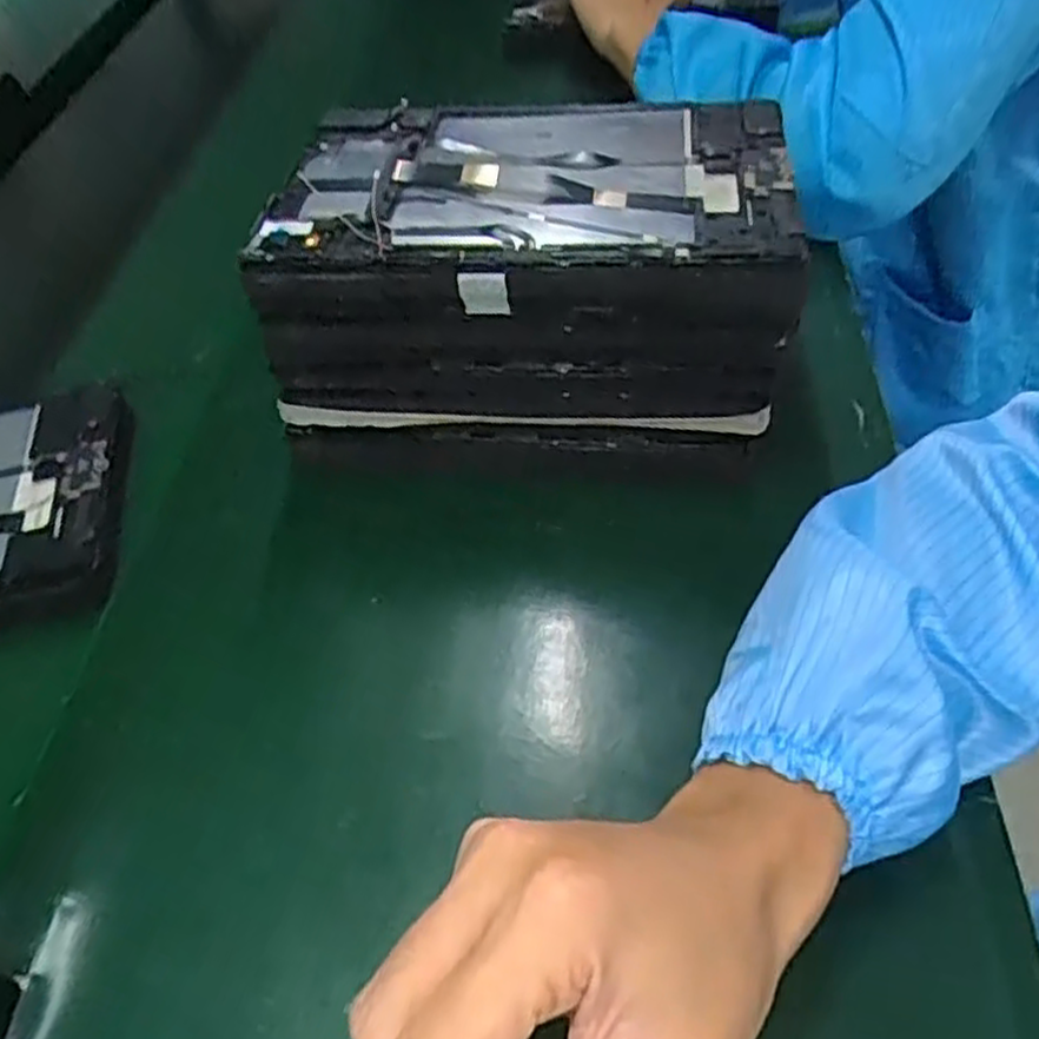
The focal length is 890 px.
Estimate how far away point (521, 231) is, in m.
0.410
